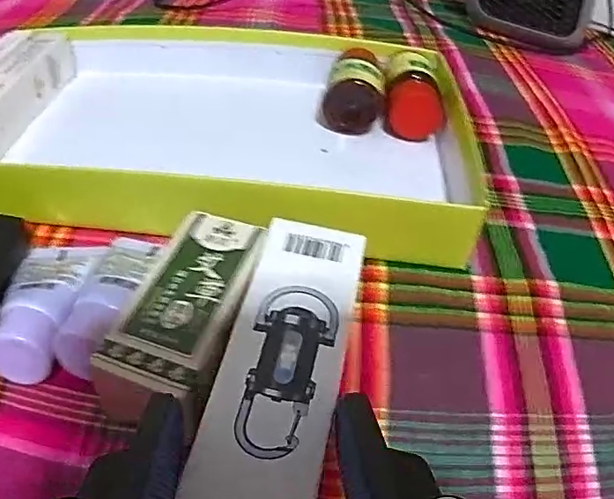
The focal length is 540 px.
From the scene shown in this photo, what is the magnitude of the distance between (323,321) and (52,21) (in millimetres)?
419

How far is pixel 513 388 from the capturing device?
182 millimetres

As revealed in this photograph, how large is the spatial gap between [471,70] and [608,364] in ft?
0.84

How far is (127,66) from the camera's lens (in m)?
0.32

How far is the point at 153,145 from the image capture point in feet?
0.88

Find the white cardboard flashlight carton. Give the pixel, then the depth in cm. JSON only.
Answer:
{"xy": [270, 411], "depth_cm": 12.5}

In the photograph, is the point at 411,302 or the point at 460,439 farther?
the point at 411,302

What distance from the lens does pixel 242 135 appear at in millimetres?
278

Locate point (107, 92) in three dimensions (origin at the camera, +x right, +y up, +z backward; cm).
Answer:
(-12.1, 9.7, -30.8)

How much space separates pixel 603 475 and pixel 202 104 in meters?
0.27

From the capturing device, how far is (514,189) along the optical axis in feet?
0.88

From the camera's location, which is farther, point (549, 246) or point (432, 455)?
point (549, 246)

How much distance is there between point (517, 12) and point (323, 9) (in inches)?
6.82

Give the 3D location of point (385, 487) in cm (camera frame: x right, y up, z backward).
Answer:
(1.4, -4.0, -8.6)

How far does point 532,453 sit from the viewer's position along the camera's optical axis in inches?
6.44

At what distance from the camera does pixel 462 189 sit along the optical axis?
0.23 metres

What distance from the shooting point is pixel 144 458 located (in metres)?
0.09

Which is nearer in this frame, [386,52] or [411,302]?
[411,302]
